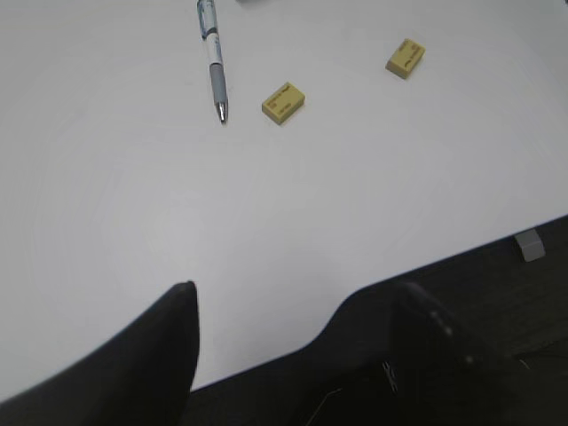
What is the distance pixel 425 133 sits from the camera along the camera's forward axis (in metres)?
0.37

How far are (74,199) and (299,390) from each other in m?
0.80

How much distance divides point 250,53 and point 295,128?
0.09 m

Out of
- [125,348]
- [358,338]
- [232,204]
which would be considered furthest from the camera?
[358,338]

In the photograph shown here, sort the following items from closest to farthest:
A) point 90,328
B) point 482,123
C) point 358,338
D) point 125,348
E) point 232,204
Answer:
point 125,348
point 90,328
point 232,204
point 482,123
point 358,338

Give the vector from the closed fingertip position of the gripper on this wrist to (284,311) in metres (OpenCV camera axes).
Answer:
(-0.002, 0.049, 0.186)

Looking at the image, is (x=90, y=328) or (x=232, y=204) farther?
(x=232, y=204)

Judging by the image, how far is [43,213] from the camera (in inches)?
12.77

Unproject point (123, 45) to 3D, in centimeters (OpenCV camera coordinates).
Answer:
(-14.1, -13.2, 38.8)

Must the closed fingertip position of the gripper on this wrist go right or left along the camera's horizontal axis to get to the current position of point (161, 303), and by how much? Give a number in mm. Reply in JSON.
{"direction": "left", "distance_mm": 31}

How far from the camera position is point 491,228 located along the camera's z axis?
34.0cm

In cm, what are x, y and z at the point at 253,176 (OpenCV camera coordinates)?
(-2.4, -1.6, 34.6)

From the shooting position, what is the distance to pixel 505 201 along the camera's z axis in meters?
0.35

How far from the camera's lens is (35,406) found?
0.06 metres

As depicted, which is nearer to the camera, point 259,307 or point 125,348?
point 125,348

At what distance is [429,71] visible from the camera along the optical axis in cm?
39.6

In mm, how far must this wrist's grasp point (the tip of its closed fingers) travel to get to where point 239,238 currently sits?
208

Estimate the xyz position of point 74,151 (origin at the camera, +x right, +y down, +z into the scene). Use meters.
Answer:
(-0.164, -0.035, 0.345)

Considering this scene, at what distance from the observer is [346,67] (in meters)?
0.39

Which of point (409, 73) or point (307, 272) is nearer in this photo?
point (307, 272)

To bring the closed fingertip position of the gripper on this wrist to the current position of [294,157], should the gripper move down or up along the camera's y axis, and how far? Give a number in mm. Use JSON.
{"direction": "up", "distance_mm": 63}

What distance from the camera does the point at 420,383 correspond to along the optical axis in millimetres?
98

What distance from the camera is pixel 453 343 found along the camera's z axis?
86 millimetres

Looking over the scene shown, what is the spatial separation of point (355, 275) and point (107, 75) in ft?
0.87

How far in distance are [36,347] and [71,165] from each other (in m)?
0.13

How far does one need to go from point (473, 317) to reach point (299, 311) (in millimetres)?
875
